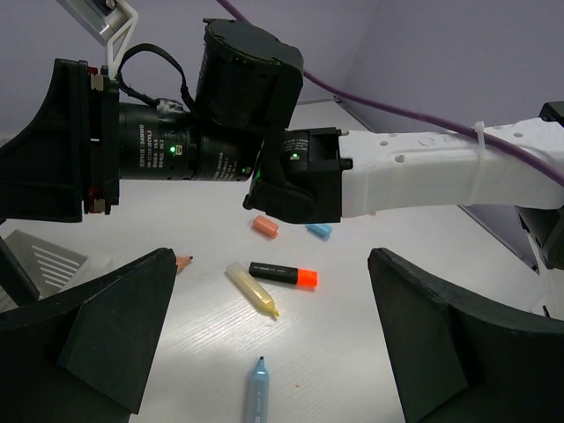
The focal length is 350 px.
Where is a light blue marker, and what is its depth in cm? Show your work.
Location: (258, 392)
Endpoints: (246, 389), (268, 390)
Size in the image = √((268 − 246)² + (390 − 389)²) = 22 px
Real size ≈ 2.6 cm
Distance = focal length × real size ÷ size in the image = 350 × 2.6 ÷ 22 = 41.4 cm
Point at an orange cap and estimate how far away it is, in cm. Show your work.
Location: (265, 226)
Endpoints: (253, 220), (278, 234)
Size in the image = √((278 − 253)² + (234 − 220)²) = 29 px
Real size ≈ 4.8 cm
Distance = focal length × real size ÷ size in the image = 350 × 4.8 ÷ 29 = 57.9 cm
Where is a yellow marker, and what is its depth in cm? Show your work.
Location: (254, 290)
Endpoints: (229, 265), (277, 315)
Size in the image = √((277 − 229)² + (315 − 265)²) = 69 px
Real size ≈ 10.1 cm
Distance = focal length × real size ÷ size in the image = 350 × 10.1 ÷ 69 = 51.2 cm
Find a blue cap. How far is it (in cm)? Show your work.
Location: (319, 230)
Endpoints: (309, 232), (331, 232)
Size in the image = 331 − 309 = 22 px
Real size ≈ 3.9 cm
Distance = focal length × real size ÷ size in the image = 350 × 3.9 ÷ 22 = 62.0 cm
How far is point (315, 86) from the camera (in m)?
0.96
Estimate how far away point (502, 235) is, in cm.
75.6
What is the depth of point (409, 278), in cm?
10.4
